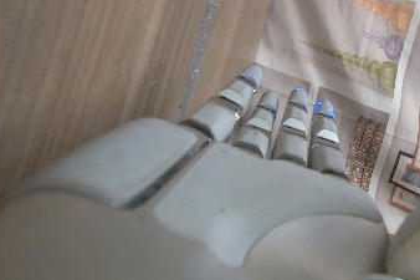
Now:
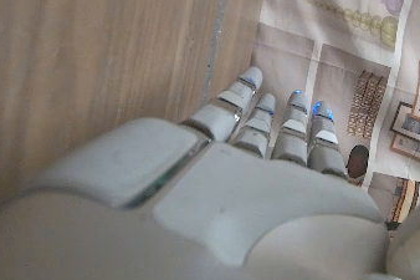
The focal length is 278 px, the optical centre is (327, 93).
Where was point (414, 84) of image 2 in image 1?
[415, 132]
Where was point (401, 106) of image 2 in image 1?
[401, 156]
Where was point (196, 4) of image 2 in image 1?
[161, 40]
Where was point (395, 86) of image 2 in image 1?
[394, 134]
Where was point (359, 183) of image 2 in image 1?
hidden
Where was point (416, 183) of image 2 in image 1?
hidden
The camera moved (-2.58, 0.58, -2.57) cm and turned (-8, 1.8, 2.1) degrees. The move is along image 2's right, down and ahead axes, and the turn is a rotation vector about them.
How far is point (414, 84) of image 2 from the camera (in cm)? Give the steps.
Match in image 1: (415, 132)
Lens distortion: small
Without the rotation = (415, 132) rotated by (8, -1.8, -2.1) degrees = (405, 90)
Parallax in x = 405 - 414 = -9 px, too small to triangulate
Depth ≈ 58.0 cm
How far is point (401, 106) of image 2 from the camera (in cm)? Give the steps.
Match in image 1: (401, 156)
Lens distortion: small, but non-square pixels can throw off triangulation
Depth ≈ 58.3 cm
